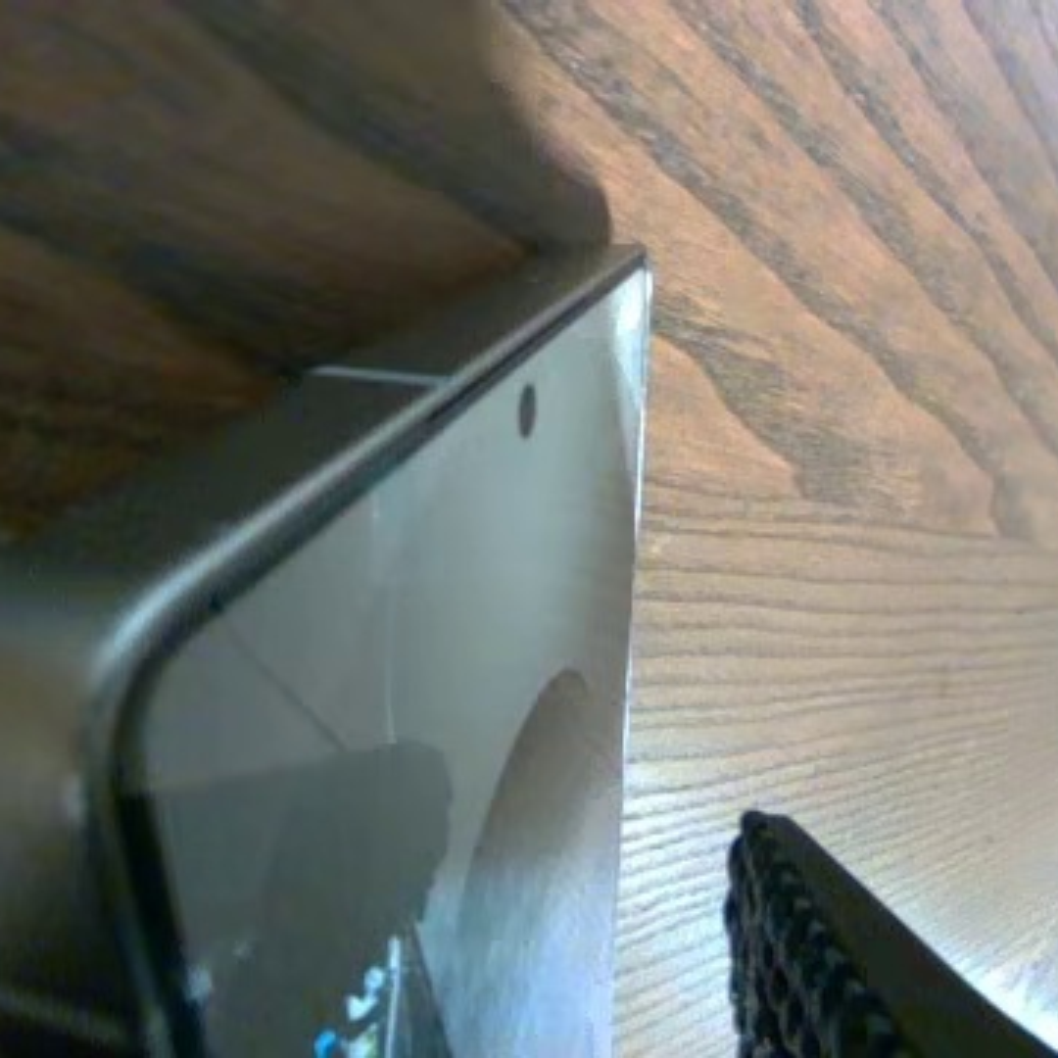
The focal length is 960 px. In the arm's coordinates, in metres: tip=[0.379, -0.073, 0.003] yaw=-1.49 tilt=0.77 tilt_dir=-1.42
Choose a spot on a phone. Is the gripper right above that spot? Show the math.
Phone: at (260, 700)
Where the gripper would land: (437, 792)
Gap right in the image ≈ -0.030 m
Gap up in the image ≈ 0.038 m
Image right, in the arm's axes = (cos(yaw), sin(yaw)) = (cos(-1.49), sin(-1.49)) = (0.081, -0.997)
Image up, in the arm's axes = (-sin(yaw), cos(yaw)) = (0.997, 0.081)
Move = gap right × image right + gap up × image up = -0.030 × (0.081, -0.997) + 0.038 × (0.997, 0.081) = (0.035, 0.033) m
Goal = tip + move = (0.379, -0.073) + (0.035, 0.033) = (0.414, -0.040) m
Length of the move = √(0.035² + 0.033²) = 0.048 m
Lined up (within 0.02 m)? 0.048 ≥ 0.02, so no
